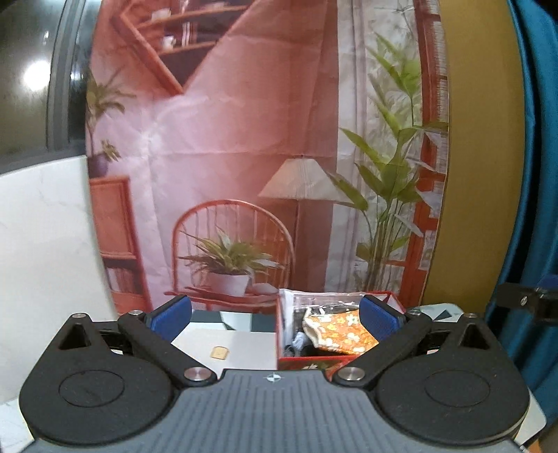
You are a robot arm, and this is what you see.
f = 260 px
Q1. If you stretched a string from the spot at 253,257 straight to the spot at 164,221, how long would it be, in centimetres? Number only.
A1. 30.4

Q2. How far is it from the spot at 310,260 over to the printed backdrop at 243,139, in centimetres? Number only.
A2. 41.4

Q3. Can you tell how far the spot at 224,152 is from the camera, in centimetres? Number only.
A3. 68.8

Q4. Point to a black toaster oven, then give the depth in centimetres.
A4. No black toaster oven visible.

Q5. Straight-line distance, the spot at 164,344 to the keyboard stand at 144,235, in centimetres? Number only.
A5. Can't see any keyboard stand.

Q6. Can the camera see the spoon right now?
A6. No.

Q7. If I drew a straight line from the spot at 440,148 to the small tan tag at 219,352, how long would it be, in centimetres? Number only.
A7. 84.6

